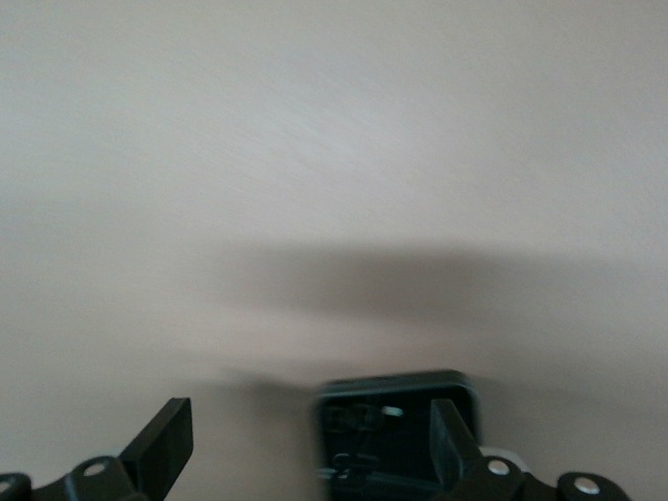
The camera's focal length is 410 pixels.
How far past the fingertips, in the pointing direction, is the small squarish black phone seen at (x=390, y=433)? 0.013 m.
